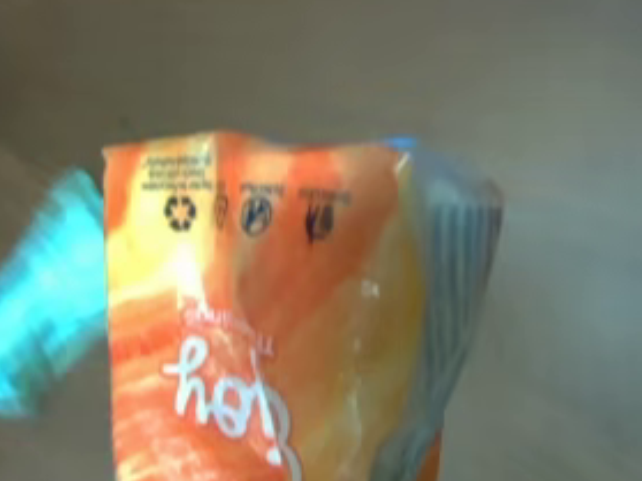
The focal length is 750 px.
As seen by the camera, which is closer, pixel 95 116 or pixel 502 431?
pixel 502 431

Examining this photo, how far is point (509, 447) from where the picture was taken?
0.361m

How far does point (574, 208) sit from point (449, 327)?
302 millimetres

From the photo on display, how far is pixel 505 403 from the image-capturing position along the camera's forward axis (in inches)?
14.35

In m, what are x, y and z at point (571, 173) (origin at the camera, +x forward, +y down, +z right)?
(0.370, -0.033, 0.126)

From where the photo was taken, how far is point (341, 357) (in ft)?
0.267

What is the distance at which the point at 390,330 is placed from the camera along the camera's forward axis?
8.2 centimetres

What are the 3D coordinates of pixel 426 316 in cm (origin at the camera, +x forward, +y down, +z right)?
(8.5, 0.9, 1.2)

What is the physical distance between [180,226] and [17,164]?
38.6 centimetres

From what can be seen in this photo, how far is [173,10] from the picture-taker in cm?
43.1

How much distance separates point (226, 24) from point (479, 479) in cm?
27.9

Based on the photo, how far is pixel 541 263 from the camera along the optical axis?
14.49 inches

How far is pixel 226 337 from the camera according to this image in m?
0.089

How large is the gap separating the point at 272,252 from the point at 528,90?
0.324 metres

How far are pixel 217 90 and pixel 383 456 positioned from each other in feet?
1.185

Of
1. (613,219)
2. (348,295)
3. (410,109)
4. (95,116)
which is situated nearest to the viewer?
(348,295)

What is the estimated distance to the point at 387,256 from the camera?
0.271ft

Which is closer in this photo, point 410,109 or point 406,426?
point 406,426

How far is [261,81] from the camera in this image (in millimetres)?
414

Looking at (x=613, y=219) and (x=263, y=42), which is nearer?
(x=613, y=219)

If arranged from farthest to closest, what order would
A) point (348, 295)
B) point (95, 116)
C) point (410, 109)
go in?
point (95, 116)
point (410, 109)
point (348, 295)

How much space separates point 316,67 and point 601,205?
16.6 centimetres

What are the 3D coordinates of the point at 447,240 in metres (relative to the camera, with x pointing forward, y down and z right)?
(0.088, 0.000, 0.015)
